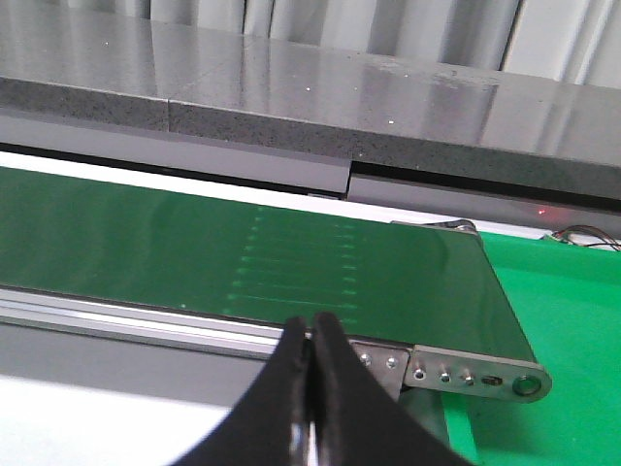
Operator: How far away from the viewer does the spot at [23, 235] sit? Reply in plain English.
Robot: 326mm or so.
Operator: How far is the spot at [494, 444] from where the picture was taken? Reply in plain English.
Robot: Looks like 307mm.
Operator: The spot at [170, 370] farther than the spot at [421, 378] by? Reply in plain English.
Robot: Something like 50mm.
Operator: Taking depth into account, what's the distance between the spot at [23, 235] and the spot at [170, 370]? Reply in plain English.
Robot: It comes to 135mm.
Operator: How far away from the viewer does the spot at [581, 420] sit? Reply in plain English.
Robot: Looks like 332mm.
